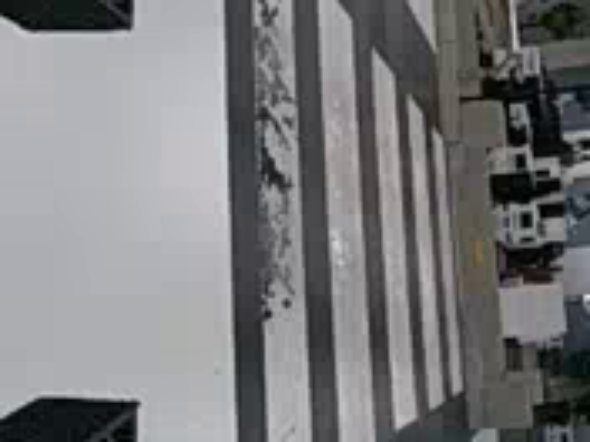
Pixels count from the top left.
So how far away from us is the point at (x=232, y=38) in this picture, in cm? 253.7 cm
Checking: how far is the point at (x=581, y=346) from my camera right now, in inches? 560.9 in
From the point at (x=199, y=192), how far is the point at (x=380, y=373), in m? 3.354 m
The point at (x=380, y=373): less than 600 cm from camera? Yes
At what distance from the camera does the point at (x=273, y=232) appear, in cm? 268.5 cm
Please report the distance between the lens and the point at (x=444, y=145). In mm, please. 6452 mm
